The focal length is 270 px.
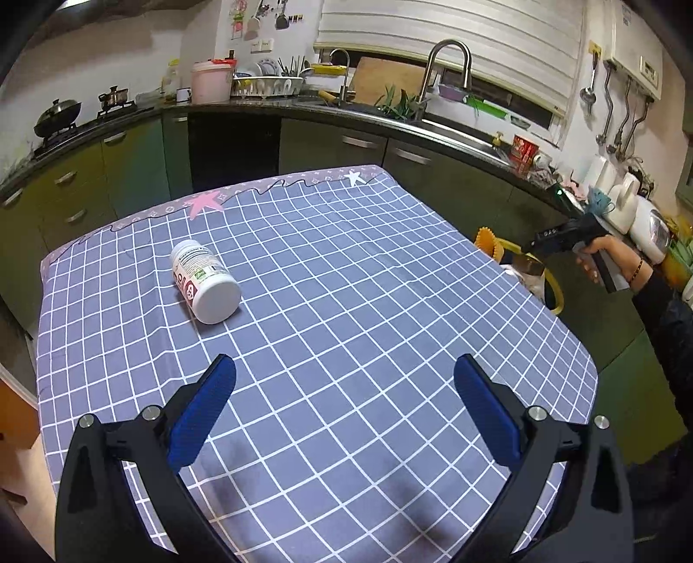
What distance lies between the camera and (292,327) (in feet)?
0.755

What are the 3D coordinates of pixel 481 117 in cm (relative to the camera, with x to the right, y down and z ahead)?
(64.3, -77.8, 94.5)

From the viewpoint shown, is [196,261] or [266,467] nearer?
[266,467]

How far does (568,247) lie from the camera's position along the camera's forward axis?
39.7cm

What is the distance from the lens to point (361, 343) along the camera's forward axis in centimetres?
22.9

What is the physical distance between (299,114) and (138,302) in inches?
32.43

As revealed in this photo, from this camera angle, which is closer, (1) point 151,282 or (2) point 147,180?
(1) point 151,282

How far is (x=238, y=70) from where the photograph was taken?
1093mm

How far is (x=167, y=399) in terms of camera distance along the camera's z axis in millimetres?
157

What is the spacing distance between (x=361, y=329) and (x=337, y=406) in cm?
7.8

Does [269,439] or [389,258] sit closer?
[269,439]

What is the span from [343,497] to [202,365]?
14.5 cm

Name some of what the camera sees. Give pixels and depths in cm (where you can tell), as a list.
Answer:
- bin (556, 295): 42.9 cm
- checked tablecloth (346, 303): 26.0 cm
- sink tap (467, 68)
- white pill bottle (205, 282): 19.1 cm

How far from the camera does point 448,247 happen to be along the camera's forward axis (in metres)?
0.368

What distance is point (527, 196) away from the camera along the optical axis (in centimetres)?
62.0

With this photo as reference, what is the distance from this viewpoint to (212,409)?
8.5 centimetres

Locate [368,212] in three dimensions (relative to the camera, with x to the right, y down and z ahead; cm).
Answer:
(3.9, -11.1, 40.3)

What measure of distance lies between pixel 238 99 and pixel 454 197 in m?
1.072
